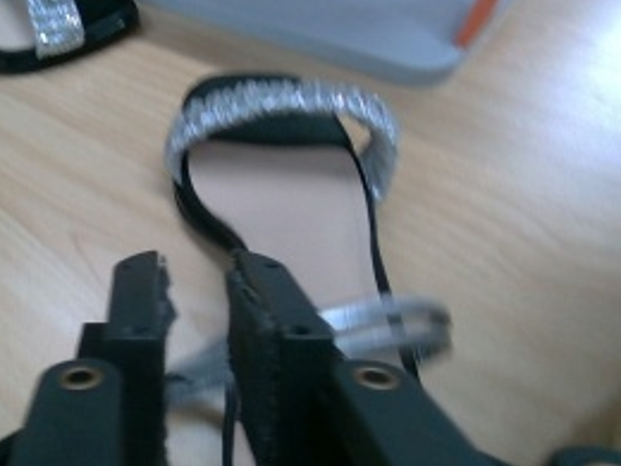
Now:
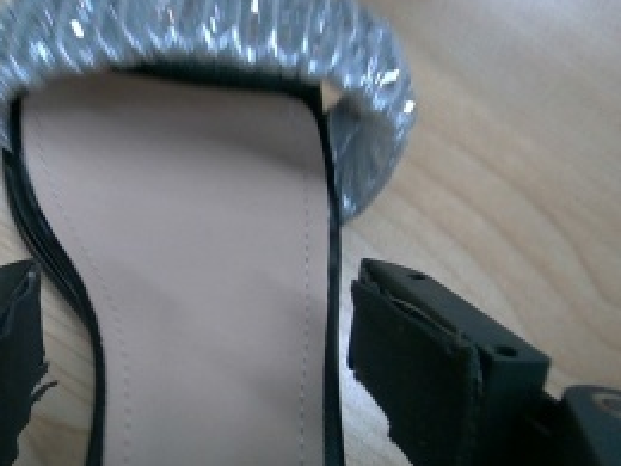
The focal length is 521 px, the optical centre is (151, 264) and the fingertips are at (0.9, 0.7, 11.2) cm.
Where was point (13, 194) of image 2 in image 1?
[182, 202]
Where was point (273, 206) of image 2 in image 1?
[332, 192]
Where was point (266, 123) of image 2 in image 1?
[323, 157]
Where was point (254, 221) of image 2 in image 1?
[322, 199]
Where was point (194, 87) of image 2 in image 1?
[280, 145]
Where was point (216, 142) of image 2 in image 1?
[295, 167]
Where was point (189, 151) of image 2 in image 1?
[281, 172]
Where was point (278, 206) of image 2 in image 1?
[335, 192]
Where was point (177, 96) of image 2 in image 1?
[271, 150]
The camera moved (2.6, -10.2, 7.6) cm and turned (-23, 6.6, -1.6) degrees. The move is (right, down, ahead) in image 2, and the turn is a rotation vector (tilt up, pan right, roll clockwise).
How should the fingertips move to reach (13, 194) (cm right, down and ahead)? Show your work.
In image 1: (182, 202)
Lens distortion: small
Corrected for the turn = (182, 202) rotated by (23, -6.6, 1.6) degrees = (126, -34)
Shift in y = -34 - 194 = -228 px
Pixels from centre = -34 - 264 = -298 px
Depth = (focal length × move down - pixels from centre × move ahead) / shift = (521 × (-10.2) - (-298) × 7.6) / (-228) = (-5314.2 - (-2264.8)) / (-228) = -3049.4 / (-228) = 13.4 cm
Right of the camera = (x - centre x) × depth / focal length = (13 - 151) × 13.4 / 521 = -3.5 cm
Down from the camera = (y - centre y) × depth / focal length = (194 - 264) × 13.4 / 521 = -1.8 cm
Offset = (right, down, depth) - fingertips = (-3.5, -1.8, 13.4) - (0.9, 0.7, 11.2) = (-4.4, -2.5, 2.2) cm
Between the fingers? no
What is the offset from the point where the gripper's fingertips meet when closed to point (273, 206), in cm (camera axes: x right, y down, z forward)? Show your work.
In image 1: (332, 192)
Lens distortion: small
Corrected for the turn = (332, 192) rotated by (23, -6.6, 1.6) degrees = (293, -35)
Shift in y = -35 - 206 = -241 px
Pixels from centre = -35 - 264 = -299 px
Depth = (focal length × move down - pixels from centre × move ahead) / shift = (521 × (-10.2) - (-299) × 7.6) / (-241) = (-5314.2 - (-2272.4)) / (-241) = -3041.8 / (-241) = 12.6 cm
Right of the camera = (x - centre x) × depth / focal length = (273 - 151) × 12.6 / 521 = 3.0 cm
Down from the camera = (y - centre y) × depth / focal length = (206 - 264) × 12.6 / 521 = -1.4 cm
Offset = (right, down, depth) - fingertips = (3.0, -1.4, 12.6) - (0.9, 0.7, 11.2) = (2.1, -2.1, 1.4) cm
Between the fingers? no
